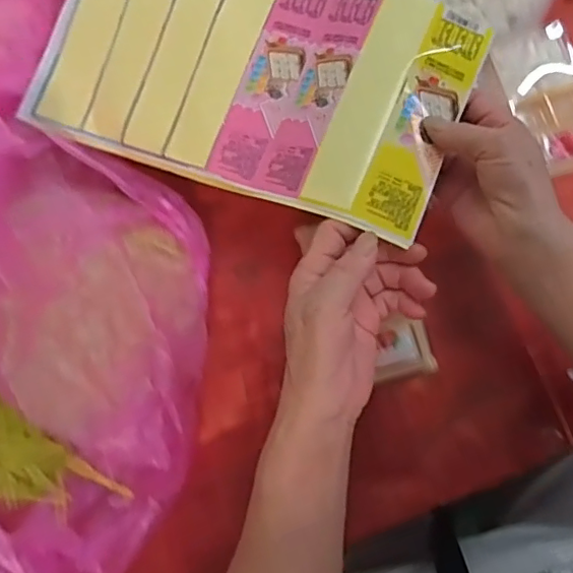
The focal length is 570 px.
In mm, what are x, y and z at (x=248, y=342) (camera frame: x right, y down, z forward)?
(-26, 43, 466)

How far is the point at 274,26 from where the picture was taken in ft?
1.356

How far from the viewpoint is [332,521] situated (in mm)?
350

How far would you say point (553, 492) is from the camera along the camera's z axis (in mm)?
528

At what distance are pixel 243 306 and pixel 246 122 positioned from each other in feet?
0.483

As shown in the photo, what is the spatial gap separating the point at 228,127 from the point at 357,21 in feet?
0.394

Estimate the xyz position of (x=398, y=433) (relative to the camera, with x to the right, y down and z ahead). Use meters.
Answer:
(0.090, 0.112, 0.443)

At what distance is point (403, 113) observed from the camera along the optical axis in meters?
0.367

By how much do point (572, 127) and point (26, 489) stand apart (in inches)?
20.40

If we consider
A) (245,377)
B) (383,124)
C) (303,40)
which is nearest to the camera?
(383,124)

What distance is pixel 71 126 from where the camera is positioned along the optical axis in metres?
0.465

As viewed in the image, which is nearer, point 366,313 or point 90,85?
point 366,313

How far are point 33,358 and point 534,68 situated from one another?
1.517ft

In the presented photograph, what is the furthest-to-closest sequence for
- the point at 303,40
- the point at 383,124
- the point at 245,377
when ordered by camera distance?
the point at 245,377, the point at 303,40, the point at 383,124

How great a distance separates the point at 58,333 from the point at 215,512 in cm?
17.8

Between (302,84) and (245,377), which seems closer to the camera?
(302,84)

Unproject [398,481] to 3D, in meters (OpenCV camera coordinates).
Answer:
(0.089, 0.147, 0.439)

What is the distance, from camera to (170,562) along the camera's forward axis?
1.470 ft

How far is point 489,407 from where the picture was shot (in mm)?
442

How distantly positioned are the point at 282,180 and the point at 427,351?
0.579 ft

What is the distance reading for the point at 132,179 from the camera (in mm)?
465

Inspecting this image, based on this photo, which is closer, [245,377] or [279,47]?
[279,47]

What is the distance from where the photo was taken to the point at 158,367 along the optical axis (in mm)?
410
